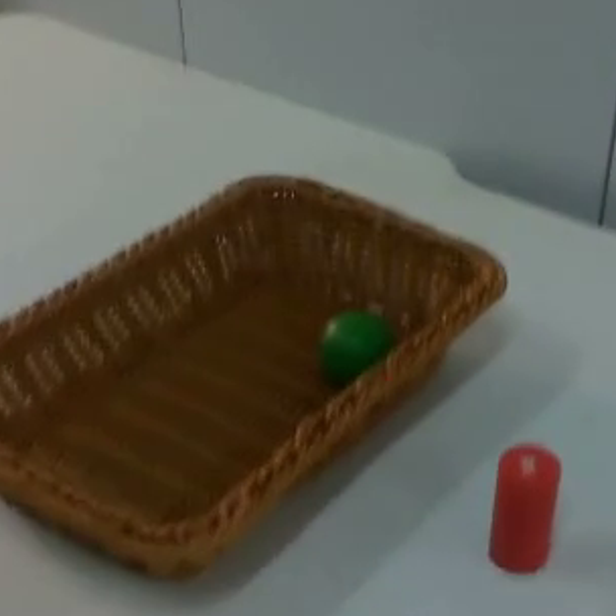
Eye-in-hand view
1. What's the minimum gripper opening that fits around the cylinder?
[1] 28 mm [2] 47 mm
[1] 28 mm
2. Estimate how far the basket at pixel (75, 497) lies from the cylinder at pixel (523, 507) in the physical scene.
[1] 201 mm [2] 342 mm
[1] 201 mm
3. Along the viewing direction, how far away is the ball?
[1] 323 mm [2] 661 mm [3] 1352 mm [4] 158 mm
[2] 661 mm
